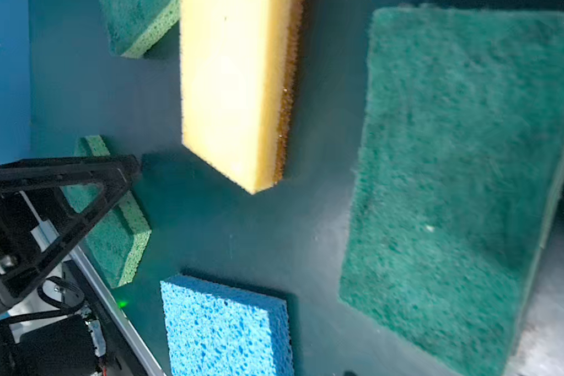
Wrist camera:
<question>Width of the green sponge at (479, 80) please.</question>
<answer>Approx. 6.8 cm</answer>
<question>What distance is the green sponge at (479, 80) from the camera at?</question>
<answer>Approx. 11.7 cm</answer>
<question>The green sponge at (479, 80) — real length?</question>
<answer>Approx. 11.1 cm</answer>
